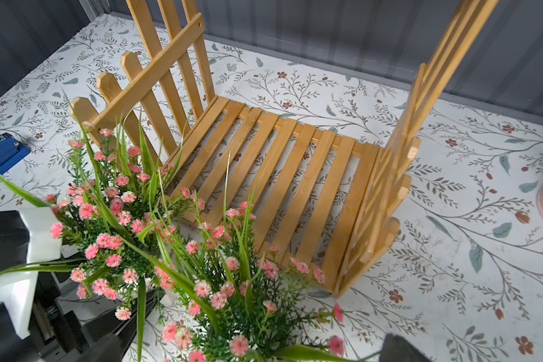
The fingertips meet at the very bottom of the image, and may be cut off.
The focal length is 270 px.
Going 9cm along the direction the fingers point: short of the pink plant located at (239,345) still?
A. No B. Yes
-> A
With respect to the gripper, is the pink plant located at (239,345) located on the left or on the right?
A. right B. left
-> B
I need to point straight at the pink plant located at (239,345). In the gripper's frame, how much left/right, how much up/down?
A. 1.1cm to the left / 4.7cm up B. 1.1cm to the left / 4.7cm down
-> B
